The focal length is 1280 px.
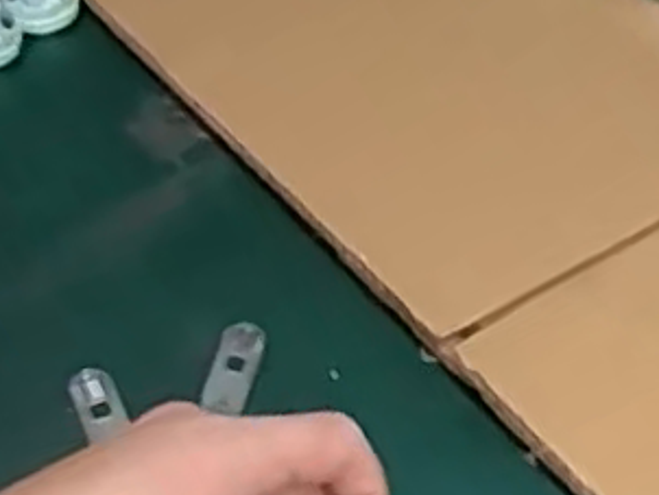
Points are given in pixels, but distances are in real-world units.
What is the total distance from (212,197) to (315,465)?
0.24 meters

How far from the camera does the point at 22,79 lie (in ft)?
2.19

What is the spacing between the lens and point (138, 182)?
24.51 inches

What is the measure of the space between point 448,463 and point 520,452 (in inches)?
1.13

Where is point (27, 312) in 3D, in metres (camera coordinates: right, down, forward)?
(-0.133, 0.029, 0.558)

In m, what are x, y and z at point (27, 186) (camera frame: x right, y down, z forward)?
(-0.146, -0.030, 0.614)

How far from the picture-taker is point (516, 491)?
49.8 centimetres

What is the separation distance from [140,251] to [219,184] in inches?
2.18

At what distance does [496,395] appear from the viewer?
51.3 centimetres

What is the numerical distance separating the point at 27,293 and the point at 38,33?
0.18m

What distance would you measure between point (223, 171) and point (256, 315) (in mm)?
92

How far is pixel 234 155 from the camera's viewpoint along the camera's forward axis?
2.049 feet

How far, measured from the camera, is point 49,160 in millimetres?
626

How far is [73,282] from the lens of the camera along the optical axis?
22.48 inches

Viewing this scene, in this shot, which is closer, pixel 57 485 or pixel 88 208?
pixel 57 485

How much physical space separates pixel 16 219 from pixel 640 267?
28.5 centimetres

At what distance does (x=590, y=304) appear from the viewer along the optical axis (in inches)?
21.81

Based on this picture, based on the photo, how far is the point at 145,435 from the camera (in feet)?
1.28

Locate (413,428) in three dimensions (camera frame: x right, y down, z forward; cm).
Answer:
(3.5, 7.5, 52.7)
